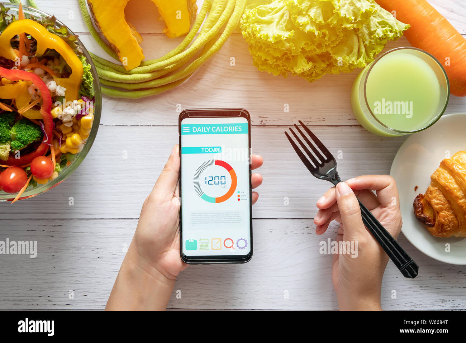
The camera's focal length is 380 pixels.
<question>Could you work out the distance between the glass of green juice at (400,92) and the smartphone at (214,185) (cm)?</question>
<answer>around 19.6 cm</answer>
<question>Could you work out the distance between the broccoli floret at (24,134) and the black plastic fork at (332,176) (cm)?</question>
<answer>around 27.5 cm</answer>
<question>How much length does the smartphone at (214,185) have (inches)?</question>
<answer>around 5.5 in</answer>
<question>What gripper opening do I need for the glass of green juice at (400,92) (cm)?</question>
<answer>around 8.0 cm</answer>
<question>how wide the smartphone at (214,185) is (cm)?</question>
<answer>around 6.4 cm</answer>
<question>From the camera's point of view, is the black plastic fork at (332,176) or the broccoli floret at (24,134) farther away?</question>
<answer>the black plastic fork</answer>
